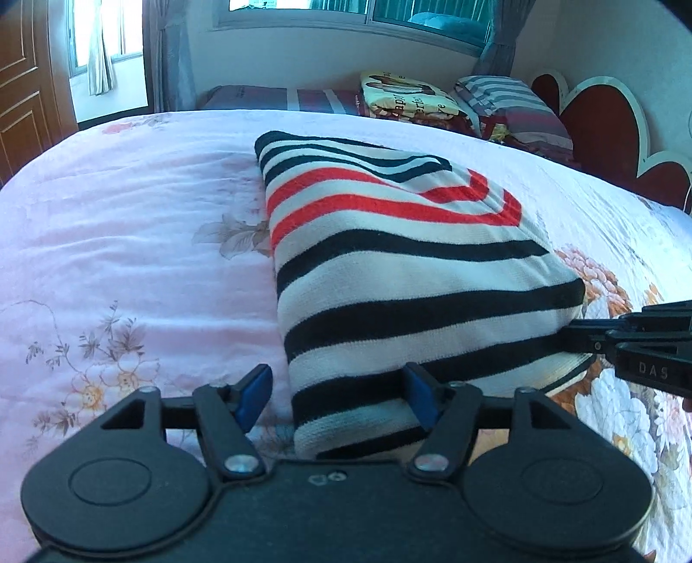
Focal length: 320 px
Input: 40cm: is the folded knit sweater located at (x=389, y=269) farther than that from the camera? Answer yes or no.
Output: no
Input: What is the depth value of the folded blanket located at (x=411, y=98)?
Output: About 113.9cm from the camera.
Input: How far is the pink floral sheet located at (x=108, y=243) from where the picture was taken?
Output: Close to 20.8cm.
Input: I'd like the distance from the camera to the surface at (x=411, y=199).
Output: Somewhere near 21.5cm.
